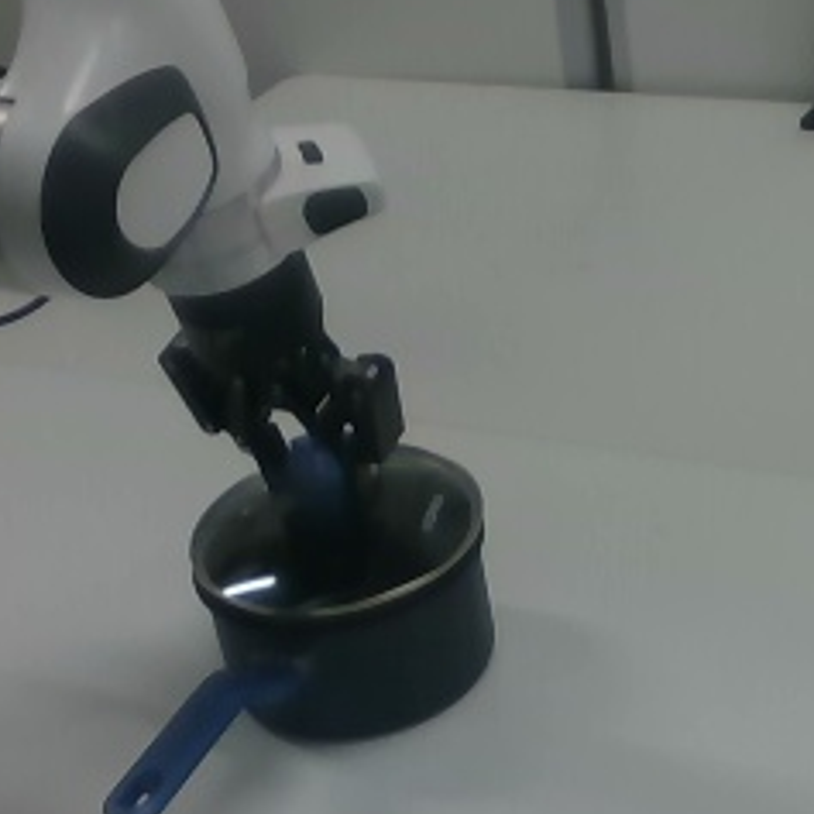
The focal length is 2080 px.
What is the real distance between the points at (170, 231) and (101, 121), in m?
0.06
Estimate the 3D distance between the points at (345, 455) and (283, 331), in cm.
9.2
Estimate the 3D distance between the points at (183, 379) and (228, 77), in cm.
22.1
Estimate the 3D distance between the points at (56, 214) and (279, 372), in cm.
22.7
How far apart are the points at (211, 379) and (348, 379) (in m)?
0.11
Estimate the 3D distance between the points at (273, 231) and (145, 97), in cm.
12.0
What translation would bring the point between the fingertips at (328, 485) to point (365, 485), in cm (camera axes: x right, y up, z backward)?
2.4, -0.1, 3.2
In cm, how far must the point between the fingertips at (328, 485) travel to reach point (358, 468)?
4.7
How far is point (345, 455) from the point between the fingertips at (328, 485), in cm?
5.9
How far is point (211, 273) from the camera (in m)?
1.03
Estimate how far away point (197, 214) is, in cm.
100.3
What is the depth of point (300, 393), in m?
1.11
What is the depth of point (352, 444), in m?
1.13
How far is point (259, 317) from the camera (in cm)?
106.0
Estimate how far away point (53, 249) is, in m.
0.90
